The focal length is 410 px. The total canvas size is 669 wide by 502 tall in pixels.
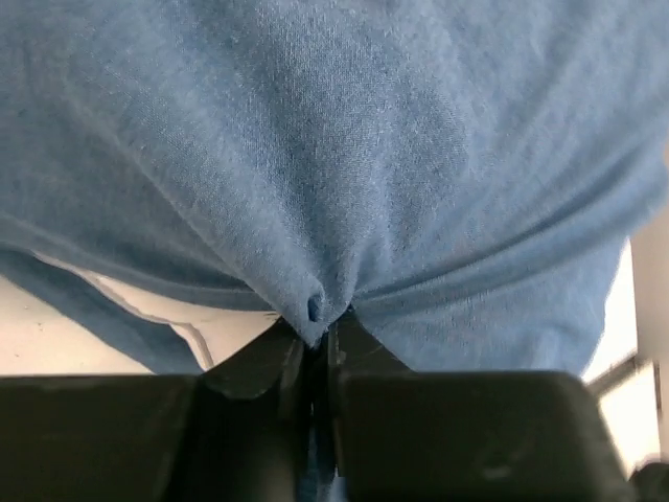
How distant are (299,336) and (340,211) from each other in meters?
0.057

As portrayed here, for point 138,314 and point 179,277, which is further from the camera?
point 138,314

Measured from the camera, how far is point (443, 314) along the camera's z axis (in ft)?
0.646

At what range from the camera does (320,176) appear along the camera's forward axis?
5.75 inches

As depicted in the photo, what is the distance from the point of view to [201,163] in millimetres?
134

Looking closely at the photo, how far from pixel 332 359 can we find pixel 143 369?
19.0 cm

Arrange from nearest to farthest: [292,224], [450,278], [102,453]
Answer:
[102,453]
[292,224]
[450,278]

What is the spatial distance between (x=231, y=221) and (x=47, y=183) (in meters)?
0.082

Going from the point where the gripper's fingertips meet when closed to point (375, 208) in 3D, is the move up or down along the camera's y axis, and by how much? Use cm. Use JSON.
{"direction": "up", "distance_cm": 3.4}

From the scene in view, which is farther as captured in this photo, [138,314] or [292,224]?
[138,314]

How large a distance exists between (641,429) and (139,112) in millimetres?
783

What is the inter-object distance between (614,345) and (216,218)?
644 mm

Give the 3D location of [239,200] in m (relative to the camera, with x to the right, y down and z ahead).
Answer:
(-0.032, -0.019, 0.135)

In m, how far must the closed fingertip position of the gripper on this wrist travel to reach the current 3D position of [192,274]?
0.053

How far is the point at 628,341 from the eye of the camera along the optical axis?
2.014 feet

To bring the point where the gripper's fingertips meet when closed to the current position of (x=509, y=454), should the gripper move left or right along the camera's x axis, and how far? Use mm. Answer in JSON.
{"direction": "right", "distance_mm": 18}

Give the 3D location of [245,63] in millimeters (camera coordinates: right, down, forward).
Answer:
(-32, -67, 142)

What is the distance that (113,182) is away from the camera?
15.1cm

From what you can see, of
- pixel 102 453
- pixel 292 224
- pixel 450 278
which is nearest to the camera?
pixel 102 453

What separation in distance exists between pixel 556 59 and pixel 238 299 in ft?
0.642

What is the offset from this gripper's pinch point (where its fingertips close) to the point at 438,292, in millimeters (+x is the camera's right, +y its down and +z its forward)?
(53, 0, 40)

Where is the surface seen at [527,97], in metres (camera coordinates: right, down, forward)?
(0.093, -0.078, 0.199)

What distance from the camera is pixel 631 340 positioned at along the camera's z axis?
2.030 feet

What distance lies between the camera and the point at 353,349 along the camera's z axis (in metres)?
0.090

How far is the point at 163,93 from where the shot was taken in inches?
5.31

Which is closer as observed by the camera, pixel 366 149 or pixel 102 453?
pixel 102 453

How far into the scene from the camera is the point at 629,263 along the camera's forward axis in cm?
61.6
